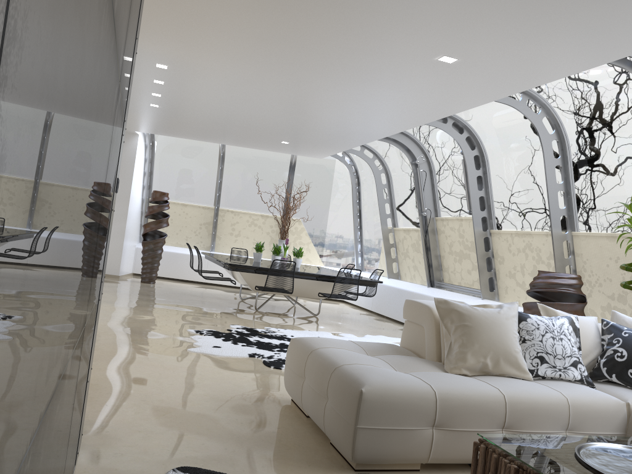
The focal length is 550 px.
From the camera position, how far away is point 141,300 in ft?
27.1

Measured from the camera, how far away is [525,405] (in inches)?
125

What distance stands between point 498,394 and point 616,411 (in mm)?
855

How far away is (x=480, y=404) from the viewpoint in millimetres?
3069

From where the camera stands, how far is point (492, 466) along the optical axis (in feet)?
7.61

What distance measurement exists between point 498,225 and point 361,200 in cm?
479

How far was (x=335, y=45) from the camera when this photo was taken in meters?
4.74

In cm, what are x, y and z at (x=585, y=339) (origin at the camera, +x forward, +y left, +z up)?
(396, -195, -74)

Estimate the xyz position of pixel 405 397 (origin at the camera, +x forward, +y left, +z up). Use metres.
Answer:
(2.93, -0.48, -0.86)

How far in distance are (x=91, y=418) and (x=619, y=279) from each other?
5350 millimetres

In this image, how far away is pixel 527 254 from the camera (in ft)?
23.7

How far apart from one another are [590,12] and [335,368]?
9.19 ft

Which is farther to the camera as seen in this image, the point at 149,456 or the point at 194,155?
the point at 194,155

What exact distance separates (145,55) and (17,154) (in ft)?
19.0

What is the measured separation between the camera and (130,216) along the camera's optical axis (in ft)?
36.6

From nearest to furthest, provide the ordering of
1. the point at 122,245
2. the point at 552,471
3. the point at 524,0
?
the point at 552,471, the point at 524,0, the point at 122,245

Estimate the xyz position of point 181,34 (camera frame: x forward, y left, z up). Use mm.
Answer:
(4959, 1216, 1837)

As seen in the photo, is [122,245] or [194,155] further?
[194,155]

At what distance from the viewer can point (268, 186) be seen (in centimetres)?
1220

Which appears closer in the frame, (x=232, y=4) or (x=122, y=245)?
(x=232, y=4)

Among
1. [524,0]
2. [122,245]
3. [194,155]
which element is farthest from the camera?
[194,155]

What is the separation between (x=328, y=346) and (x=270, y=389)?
32.0 inches

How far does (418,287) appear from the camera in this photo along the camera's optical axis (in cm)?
950
